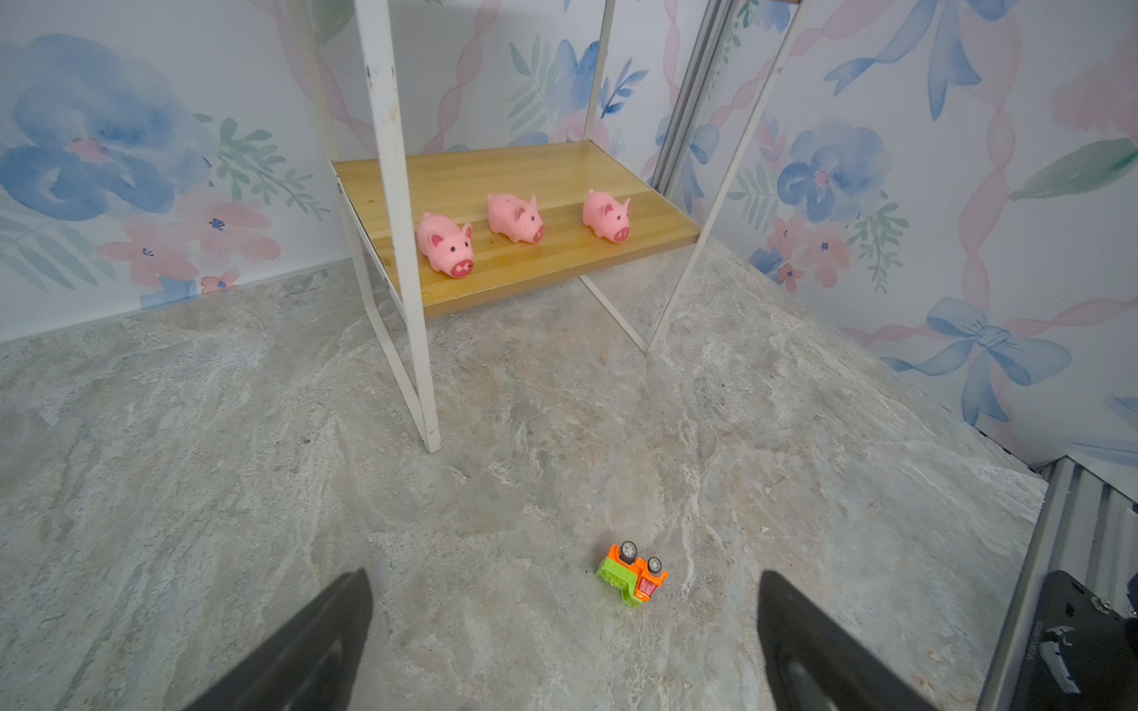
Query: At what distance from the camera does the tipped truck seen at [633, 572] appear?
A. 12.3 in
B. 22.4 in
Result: A.
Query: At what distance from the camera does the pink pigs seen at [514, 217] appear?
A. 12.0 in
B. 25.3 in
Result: A.
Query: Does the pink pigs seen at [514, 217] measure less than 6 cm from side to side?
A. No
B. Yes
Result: B.
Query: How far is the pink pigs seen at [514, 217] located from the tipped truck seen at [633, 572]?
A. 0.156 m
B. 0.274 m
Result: B.
